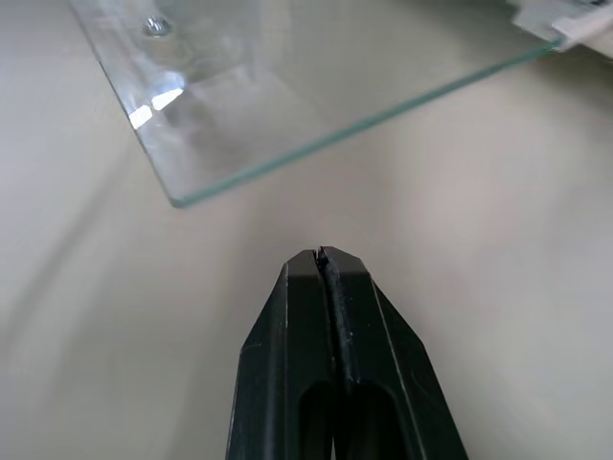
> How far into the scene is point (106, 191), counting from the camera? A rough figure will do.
6 inches.
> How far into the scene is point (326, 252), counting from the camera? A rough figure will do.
3 inches.
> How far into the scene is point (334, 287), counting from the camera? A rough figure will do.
3 inches.
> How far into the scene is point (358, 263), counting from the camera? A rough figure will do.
3 inches.
